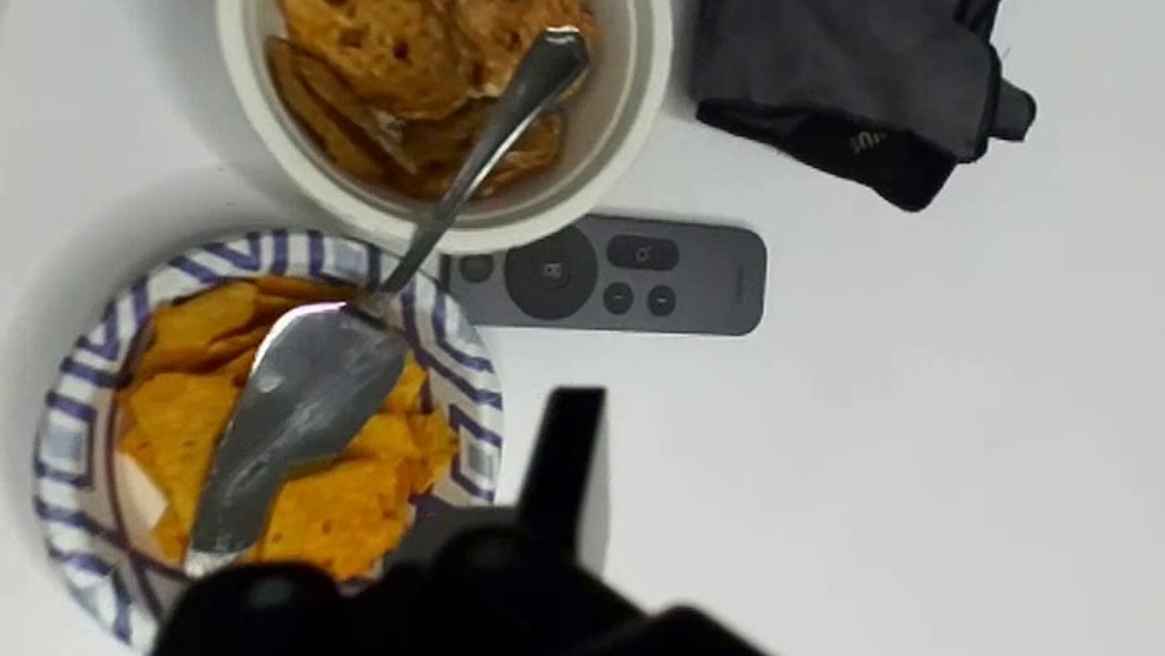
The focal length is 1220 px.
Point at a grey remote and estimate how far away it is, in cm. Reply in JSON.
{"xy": [659, 277], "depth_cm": 50.2}
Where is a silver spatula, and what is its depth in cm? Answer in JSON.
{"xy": [310, 397], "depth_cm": 42.3}
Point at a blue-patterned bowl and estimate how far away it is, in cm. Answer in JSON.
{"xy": [62, 455], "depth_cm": 38.3}
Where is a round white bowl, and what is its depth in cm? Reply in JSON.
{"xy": [638, 7], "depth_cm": 44.2}
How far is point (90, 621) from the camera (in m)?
0.41
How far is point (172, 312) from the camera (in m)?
0.40
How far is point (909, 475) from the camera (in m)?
0.58
